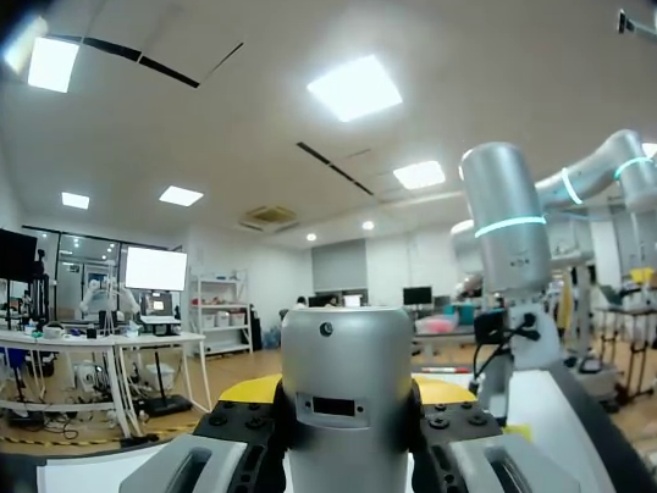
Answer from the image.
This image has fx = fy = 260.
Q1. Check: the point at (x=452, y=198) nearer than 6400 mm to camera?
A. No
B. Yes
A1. B. Yes

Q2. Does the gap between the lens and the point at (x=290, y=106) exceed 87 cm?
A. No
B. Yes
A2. B. Yes

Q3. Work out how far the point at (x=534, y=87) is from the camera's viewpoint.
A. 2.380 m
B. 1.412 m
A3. B. 1.412 m

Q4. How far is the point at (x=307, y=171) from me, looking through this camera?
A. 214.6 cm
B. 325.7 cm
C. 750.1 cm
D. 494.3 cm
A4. B. 325.7 cm

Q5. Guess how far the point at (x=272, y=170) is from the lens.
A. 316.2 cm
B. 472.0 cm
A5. A. 316.2 cm

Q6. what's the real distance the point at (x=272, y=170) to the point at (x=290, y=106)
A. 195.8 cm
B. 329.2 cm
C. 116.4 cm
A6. C. 116.4 cm

